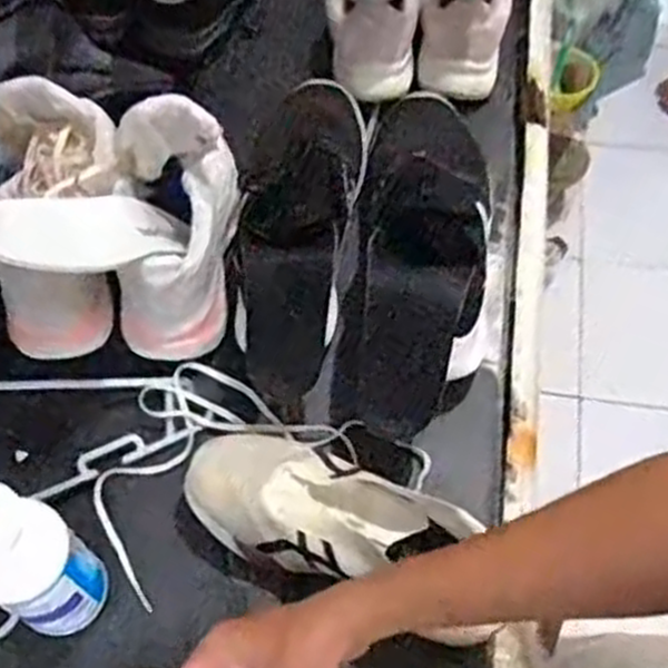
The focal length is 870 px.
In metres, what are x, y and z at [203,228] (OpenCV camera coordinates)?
(-0.107, -0.086, 0.707)

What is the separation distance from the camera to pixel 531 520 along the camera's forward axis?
1.523 ft

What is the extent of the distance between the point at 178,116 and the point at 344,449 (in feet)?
0.976

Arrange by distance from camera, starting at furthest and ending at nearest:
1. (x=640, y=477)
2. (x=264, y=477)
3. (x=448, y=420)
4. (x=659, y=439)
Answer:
(x=659, y=439) → (x=448, y=420) → (x=264, y=477) → (x=640, y=477)

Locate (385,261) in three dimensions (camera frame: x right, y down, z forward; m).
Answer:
(0.041, -0.058, 0.699)

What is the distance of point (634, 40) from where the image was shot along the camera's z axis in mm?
1863

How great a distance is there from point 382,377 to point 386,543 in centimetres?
14.7

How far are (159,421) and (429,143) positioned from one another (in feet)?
1.154

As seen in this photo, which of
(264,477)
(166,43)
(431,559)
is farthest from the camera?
(166,43)

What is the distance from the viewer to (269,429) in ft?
2.337

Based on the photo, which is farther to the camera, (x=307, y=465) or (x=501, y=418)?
(x=501, y=418)

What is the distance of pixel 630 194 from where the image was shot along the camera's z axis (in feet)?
5.520

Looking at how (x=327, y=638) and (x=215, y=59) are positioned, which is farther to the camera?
(x=215, y=59)

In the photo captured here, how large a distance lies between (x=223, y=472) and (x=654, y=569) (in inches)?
12.10

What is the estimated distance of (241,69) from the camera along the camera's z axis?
2.947 feet

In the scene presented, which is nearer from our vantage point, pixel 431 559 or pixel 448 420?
pixel 431 559

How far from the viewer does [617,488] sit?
44.2 centimetres

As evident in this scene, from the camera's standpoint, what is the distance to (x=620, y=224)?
1.647m

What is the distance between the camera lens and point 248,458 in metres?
0.638

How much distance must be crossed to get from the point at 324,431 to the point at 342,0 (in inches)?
16.80

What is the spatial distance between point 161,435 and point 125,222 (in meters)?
0.176

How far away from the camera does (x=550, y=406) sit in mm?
1497

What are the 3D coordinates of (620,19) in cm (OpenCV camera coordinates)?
(58.8, -64.6, 186.4)
